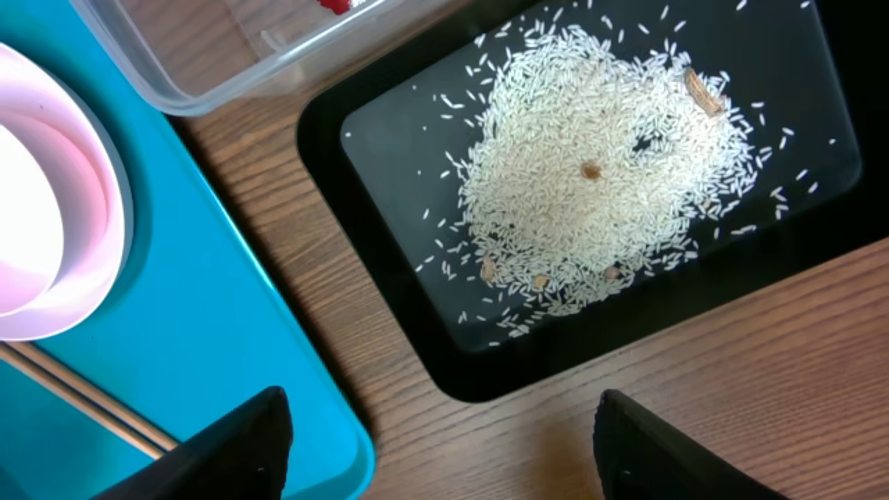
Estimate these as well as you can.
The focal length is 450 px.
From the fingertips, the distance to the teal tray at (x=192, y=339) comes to 27 cm.
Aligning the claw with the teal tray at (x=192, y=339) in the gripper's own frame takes 17 cm to the left and 11 cm down.
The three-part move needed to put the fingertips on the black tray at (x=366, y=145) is 4 cm to the left, 2 cm up and 19 cm forward.
